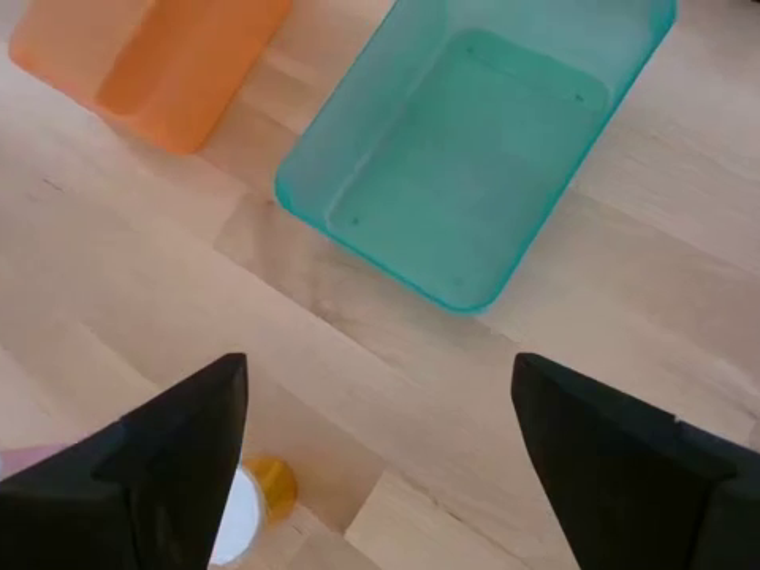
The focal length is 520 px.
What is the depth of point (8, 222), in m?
0.393
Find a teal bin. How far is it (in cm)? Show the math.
Position in the image: (471, 143)
Edge pixels: (373, 36), (577, 167)
Size in pixels = √((577 − 373)² + (167 − 36)²) = 242 px
Physical size ≈ 14.0 cm
Distance = focal length × physical size / size in pixels = 520 × 14.0 / 242 = 30.1 cm
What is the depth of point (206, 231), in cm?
35.1
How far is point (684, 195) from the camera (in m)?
0.285
